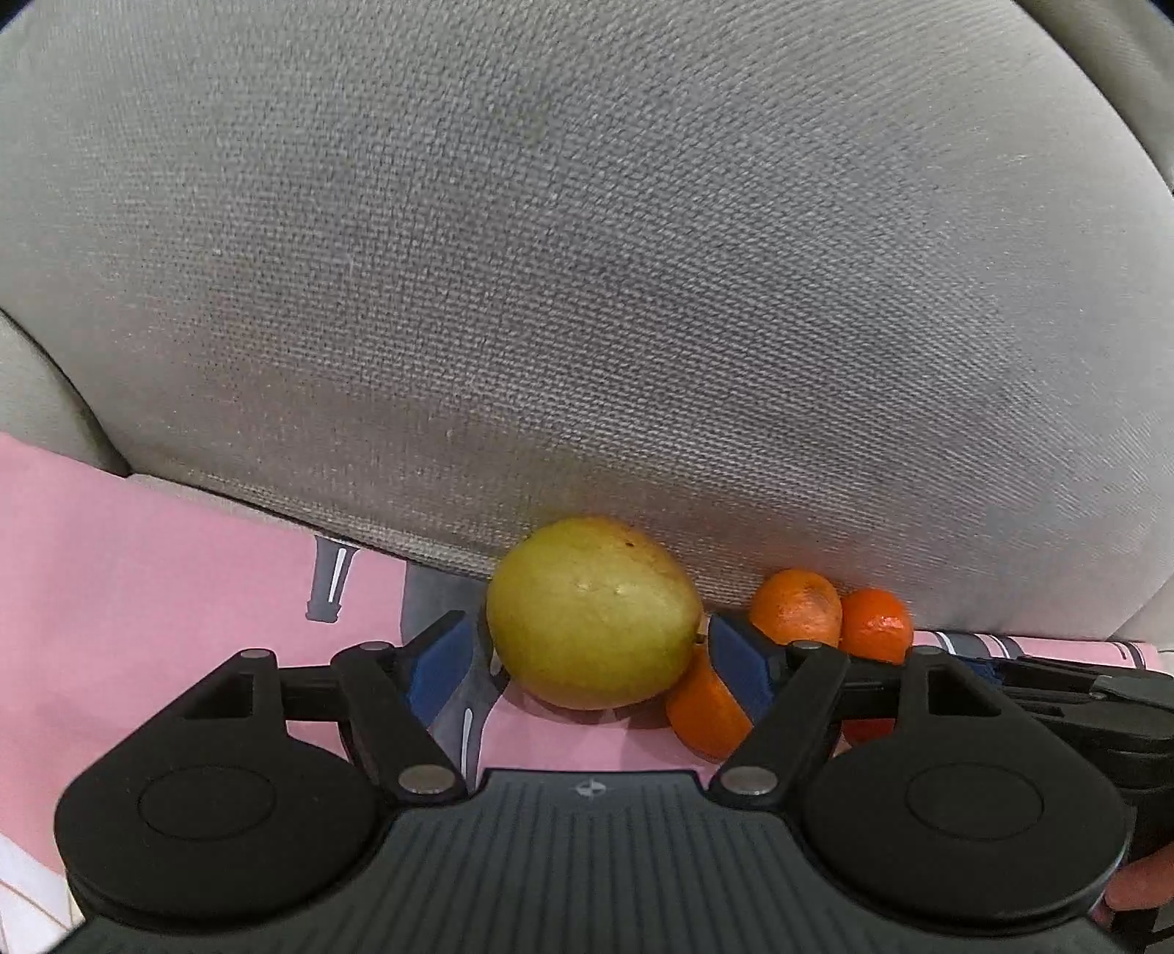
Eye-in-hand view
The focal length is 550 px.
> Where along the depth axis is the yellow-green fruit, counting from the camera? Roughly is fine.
148 mm
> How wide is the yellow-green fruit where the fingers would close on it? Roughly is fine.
62 mm
